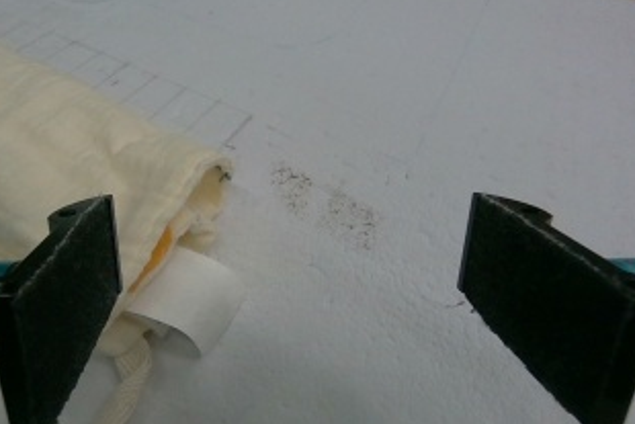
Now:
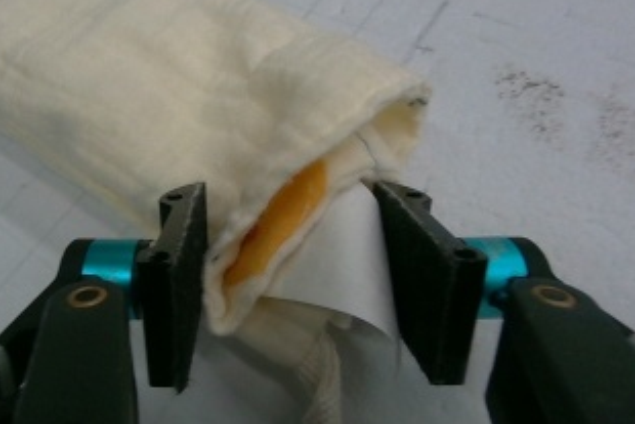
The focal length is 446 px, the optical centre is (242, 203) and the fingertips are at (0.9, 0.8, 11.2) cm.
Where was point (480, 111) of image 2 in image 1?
[258, 192]
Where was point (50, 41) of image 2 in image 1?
out of view
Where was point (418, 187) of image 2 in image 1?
[212, 239]
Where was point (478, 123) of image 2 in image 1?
[255, 200]
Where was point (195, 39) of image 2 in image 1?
[71, 127]
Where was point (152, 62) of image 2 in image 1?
[37, 143]
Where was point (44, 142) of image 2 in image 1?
out of view
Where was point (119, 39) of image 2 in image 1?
[14, 128]
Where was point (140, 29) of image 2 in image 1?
[30, 122]
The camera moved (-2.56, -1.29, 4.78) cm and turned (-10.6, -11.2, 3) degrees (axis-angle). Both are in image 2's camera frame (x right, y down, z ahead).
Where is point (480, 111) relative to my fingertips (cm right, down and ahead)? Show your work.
Match in image 1: (258, 192)
Lens distortion: small
With the camera's turn undone = (258, 192) rotated by (10.6, 11.2, -3) degrees = (346, 103)
Parallax in x = 346 - 480 = -134 px
Pixels from centre = 346 - 242 = 104 px
Depth = (focal length · move right - pixels from centre · move ahead) / parallax = (446 · (-2.56) - 104 · 4.78) / (-134) = (-1141.76 - 497.12) / (-134) = -1638.88 / (-134) = 12.2 cm
Right of the camera = (x - centre x) · depth / focal length = (480 - 242) · 12.2 / 446 = 6.5 cm
Down from the camera = (y - centre y) · depth / focal length = (111 - 203) · 12.2 / 446 = -2.5 cm
From the fingertips = (right, down, depth) - fingertips = (6.5, -2.5, 12.2) - (0.9, 0.8, 11.2) = (5.6, -3.3, 1.0) cm
Between the fingers? no
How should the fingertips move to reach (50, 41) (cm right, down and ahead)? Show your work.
Match in image 1: out of view, so can't triangulate
Depth ≈ 12.3 cm
Right of the camera = (x - centre x) · depth / focal length = (50 - 242) · 12.3 / 446 = -5.3 cm
Down from the camera = (y - centre y) · depth / focal length = (41 - 203) · 12.3 / 446 = -4.5 cm
From the fingertips = (right, down, depth) - fingertips = (-5.3, -4.5, 12.3) - (0.9, 0.8, 11.2) = (-6.2, -5.3, 1.1) cm
Between the fingers? no
